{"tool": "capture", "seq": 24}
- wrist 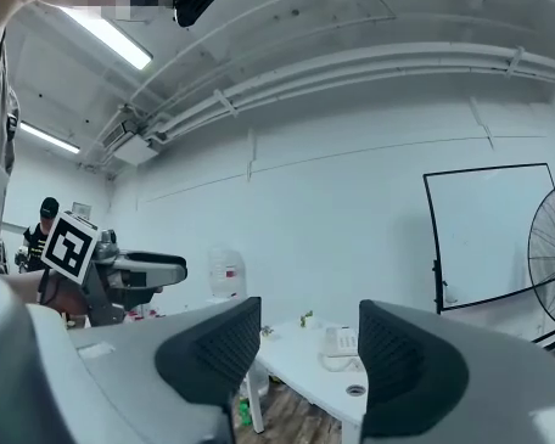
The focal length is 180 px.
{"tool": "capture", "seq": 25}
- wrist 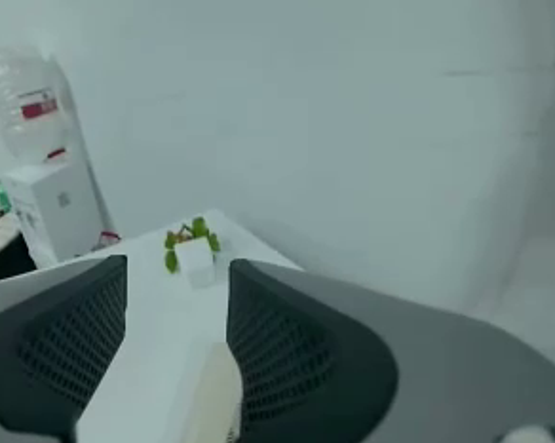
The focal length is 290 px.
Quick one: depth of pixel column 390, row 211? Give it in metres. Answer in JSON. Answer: {"answer_m": 0.8}
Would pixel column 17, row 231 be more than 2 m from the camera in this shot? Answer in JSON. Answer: {"answer": false}
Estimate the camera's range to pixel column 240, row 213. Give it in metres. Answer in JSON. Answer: {"answer_m": 0.9}
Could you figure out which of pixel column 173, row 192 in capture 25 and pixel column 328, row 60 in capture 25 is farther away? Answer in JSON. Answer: {"answer": "pixel column 173, row 192 in capture 25"}
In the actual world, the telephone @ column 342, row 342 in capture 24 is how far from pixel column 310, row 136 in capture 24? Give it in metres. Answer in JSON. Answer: {"answer_m": 1.7}
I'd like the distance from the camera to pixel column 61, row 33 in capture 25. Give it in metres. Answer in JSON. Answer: {"answer_m": 0.7}
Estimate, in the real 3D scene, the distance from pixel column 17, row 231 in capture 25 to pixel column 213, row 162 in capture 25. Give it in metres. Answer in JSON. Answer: {"answer_m": 1.1}
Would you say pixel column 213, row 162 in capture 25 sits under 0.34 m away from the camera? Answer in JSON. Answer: {"answer": false}
